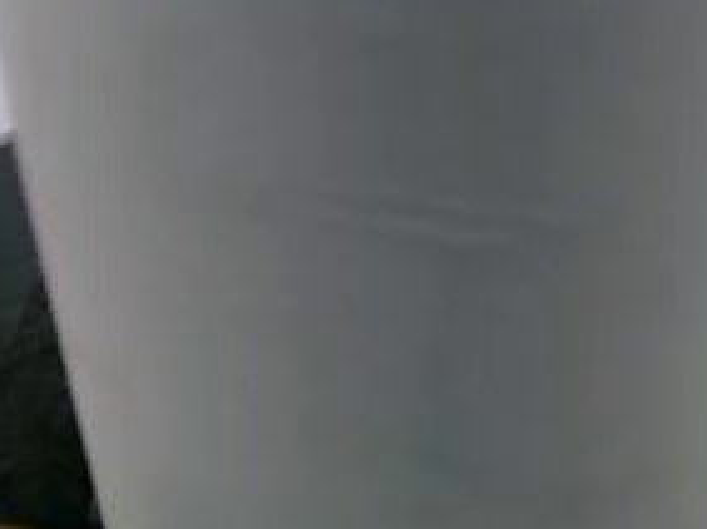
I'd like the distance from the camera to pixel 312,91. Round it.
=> Its depth is about 5 cm.
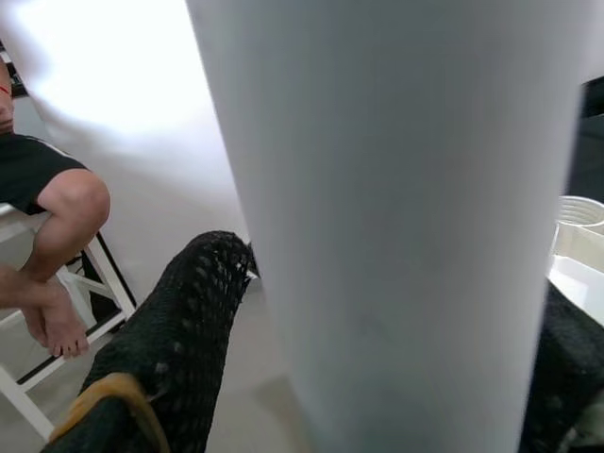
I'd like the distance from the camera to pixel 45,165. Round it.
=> Its depth is about 89 cm.
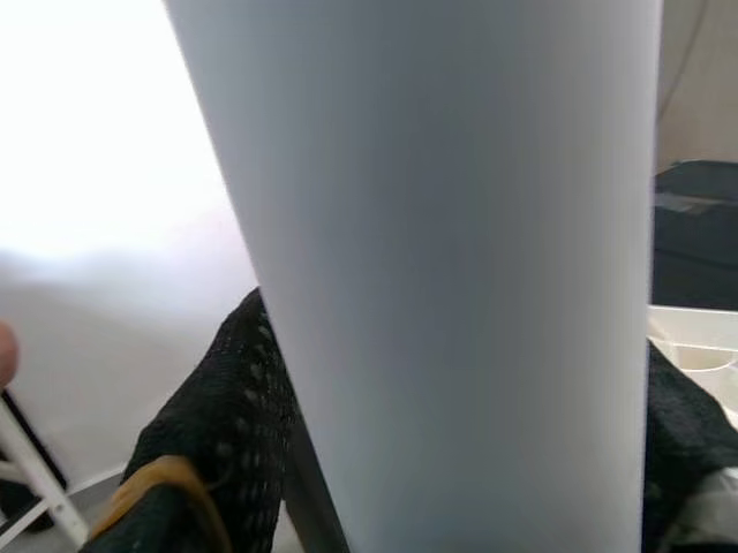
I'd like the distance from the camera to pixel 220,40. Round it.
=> Its depth is about 5 cm.
